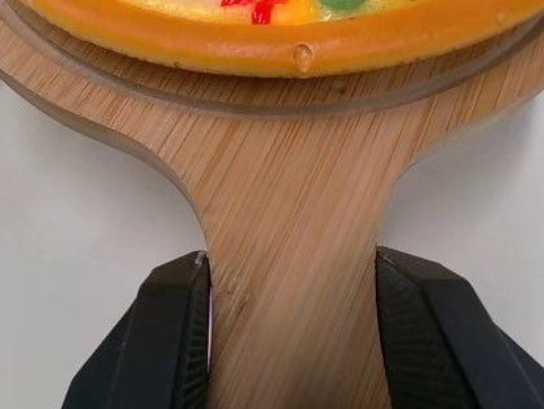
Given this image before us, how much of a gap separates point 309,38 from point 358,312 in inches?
1.97

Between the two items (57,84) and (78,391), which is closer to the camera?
(78,391)

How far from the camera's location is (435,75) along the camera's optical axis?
110mm

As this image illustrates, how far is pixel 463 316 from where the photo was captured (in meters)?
0.07

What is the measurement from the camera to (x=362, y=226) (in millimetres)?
100

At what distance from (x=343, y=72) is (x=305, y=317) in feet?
0.15

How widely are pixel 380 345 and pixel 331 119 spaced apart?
4.7 cm

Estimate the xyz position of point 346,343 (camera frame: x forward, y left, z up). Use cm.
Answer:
(9.0, -1.3, -2.4)

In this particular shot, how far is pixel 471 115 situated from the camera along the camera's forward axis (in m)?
0.11

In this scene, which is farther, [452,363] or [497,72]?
[497,72]

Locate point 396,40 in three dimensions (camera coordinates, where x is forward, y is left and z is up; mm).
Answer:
(96, -23, 30)

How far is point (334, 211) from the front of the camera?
0.334ft

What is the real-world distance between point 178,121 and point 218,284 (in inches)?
1.52

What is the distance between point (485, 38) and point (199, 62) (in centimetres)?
5.7

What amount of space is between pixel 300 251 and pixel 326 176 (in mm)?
17

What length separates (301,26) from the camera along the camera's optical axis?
0.10m

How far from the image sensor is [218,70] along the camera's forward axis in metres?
0.10

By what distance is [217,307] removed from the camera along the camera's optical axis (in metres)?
0.09

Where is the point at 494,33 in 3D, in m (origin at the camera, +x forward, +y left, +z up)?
(0.104, -0.044, 0.034)

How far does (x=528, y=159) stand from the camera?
0.17m
